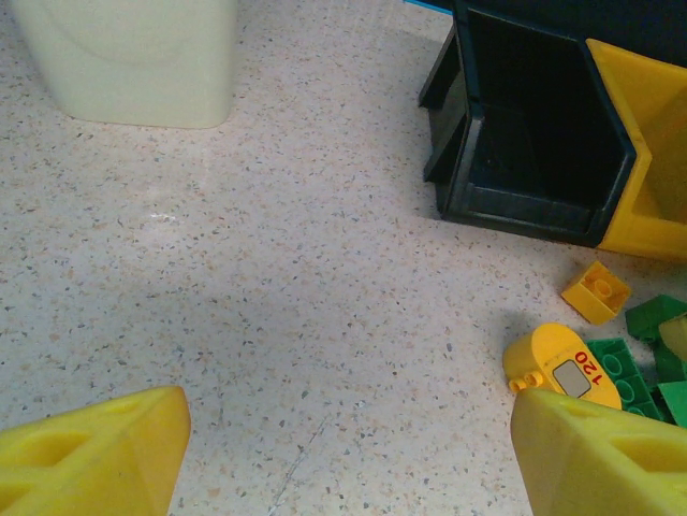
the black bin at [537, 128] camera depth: 37 centimeters
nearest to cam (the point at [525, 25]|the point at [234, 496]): the point at [234, 496]
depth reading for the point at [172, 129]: 30 centimeters
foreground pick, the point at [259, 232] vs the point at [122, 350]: the point at [122, 350]
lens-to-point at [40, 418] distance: 19 centimeters
